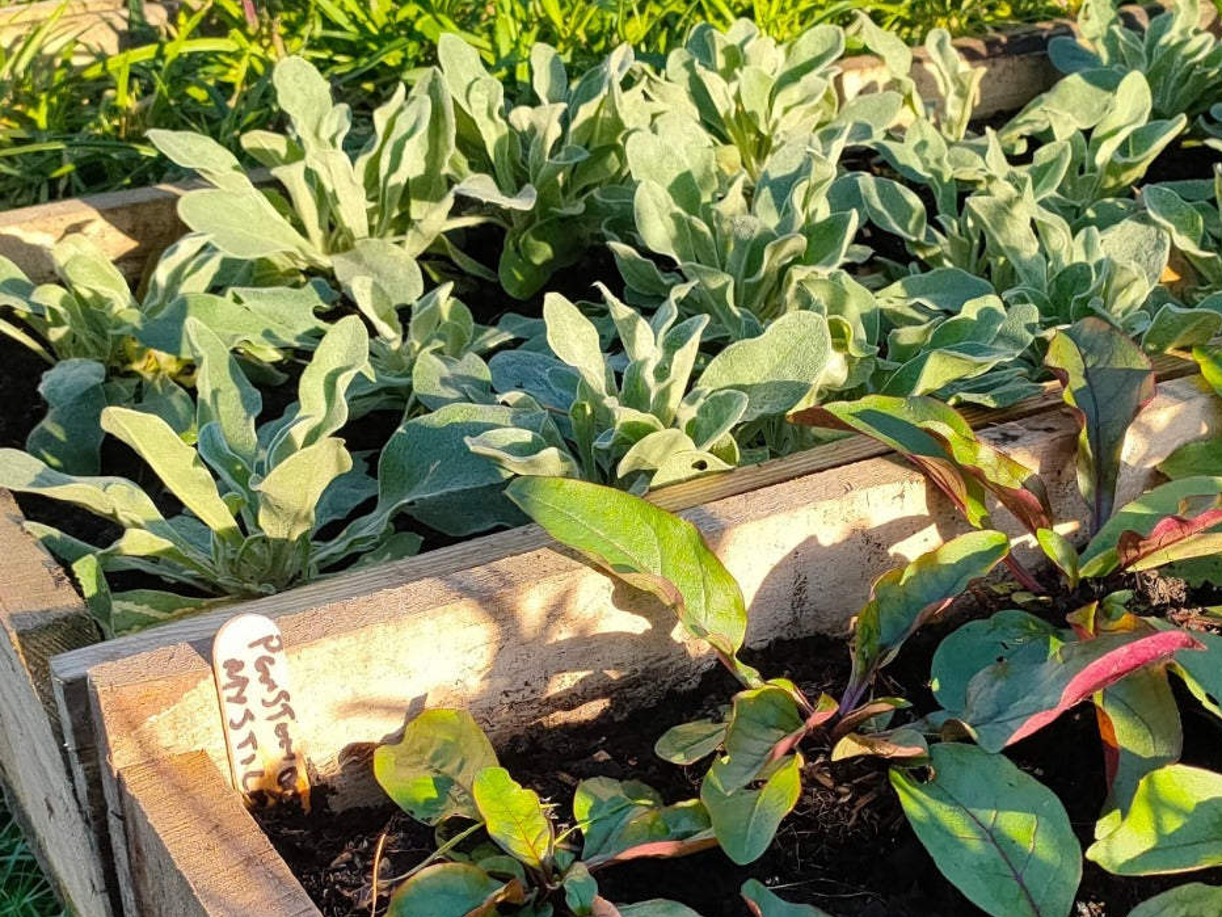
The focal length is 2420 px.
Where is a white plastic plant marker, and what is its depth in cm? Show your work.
Location: (260, 711)
Endpoints: (240, 614), (277, 804)
Span in the image = sqrt((277 - 240)**2 + (804 - 614)**2) = 194 px
Physical span ~ 9.1 cm
Distance = focal length * physical span / span in the image = 2420 * 9.1 / 194 = 113.5 cm
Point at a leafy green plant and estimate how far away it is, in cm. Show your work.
Location: (720, 621)
Endpoints: (512, 486), (915, 749)
Span in the image = sqrt((915 - 512)**2 + (749 - 486)**2) = 481 px
Physical span ~ 23.4 cm
Distance = focal length * physical span / span in the image = 2420 * 23.4 / 481 = 117.7 cm
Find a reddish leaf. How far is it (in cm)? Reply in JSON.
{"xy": [1179, 539], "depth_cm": 120.0}
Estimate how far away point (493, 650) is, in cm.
119.2
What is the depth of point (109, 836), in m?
1.16
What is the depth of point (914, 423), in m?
1.26
